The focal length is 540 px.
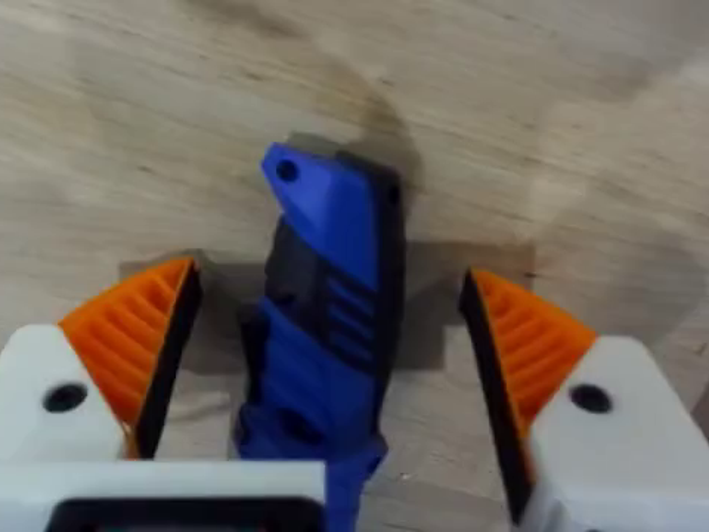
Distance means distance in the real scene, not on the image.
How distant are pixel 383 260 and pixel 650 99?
114 millimetres

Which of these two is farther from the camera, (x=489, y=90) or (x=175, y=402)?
(x=175, y=402)

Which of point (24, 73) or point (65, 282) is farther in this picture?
point (65, 282)

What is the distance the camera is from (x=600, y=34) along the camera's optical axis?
0.19 meters

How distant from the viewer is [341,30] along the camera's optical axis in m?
0.18

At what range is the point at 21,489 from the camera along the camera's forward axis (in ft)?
0.35

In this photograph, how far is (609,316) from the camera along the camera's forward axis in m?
0.22

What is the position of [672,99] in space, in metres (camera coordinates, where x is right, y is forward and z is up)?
(0.112, 0.199, 0.059)

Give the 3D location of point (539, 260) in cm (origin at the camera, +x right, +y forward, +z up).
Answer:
(7.0, 21.2, 0.2)

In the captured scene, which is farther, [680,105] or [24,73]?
[680,105]

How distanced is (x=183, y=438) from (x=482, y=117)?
173 mm

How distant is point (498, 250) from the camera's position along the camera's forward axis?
0.688ft

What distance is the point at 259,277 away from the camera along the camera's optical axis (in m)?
0.20

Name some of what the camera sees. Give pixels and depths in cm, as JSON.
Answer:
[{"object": "blue pen-shaped powered screwdriver", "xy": [327, 325], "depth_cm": 17.3}]

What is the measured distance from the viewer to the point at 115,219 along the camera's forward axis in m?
0.19

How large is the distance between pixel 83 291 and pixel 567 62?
195mm

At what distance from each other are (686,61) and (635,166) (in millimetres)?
38

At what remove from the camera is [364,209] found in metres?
0.17
